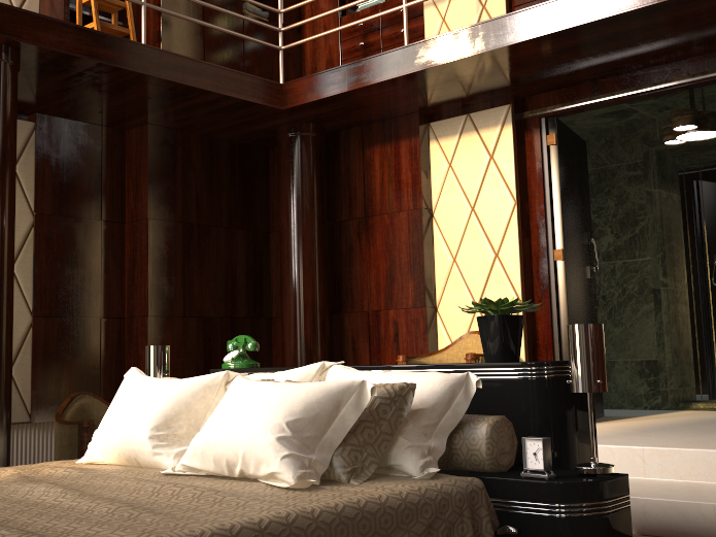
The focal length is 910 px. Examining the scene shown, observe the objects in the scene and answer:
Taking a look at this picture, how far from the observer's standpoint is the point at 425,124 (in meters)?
5.72

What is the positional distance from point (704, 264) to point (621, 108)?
1.29 metres

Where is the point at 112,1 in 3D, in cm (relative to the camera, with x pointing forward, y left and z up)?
(532, 145, 157)

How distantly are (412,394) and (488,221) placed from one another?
120 inches

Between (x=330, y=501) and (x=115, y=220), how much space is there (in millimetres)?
4133

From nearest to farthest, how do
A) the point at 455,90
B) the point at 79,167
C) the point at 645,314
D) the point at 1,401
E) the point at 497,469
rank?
1. the point at 497,469
2. the point at 1,401
3. the point at 455,90
4. the point at 79,167
5. the point at 645,314

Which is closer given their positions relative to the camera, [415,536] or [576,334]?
[415,536]

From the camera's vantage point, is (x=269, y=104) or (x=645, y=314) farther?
(x=645, y=314)

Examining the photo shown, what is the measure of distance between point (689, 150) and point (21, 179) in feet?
15.0

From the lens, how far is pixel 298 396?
2346mm

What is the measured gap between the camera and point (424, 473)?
2368 mm

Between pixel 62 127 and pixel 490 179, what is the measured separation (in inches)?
103

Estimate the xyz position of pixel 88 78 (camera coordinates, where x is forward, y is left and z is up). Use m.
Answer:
(4.81, 1.44, 1.01)

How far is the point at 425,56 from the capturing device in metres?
4.84

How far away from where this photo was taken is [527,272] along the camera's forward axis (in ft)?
17.5

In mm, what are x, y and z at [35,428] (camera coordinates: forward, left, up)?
(5282, 1862, -921)

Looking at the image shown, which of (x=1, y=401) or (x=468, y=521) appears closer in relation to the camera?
(x=468, y=521)

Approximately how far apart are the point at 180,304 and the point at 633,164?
3319mm

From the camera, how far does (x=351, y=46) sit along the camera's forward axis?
247 inches

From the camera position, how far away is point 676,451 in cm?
388

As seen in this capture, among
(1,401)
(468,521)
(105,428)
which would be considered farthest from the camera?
(1,401)

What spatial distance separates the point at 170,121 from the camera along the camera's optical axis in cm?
571

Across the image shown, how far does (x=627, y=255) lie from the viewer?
6524mm
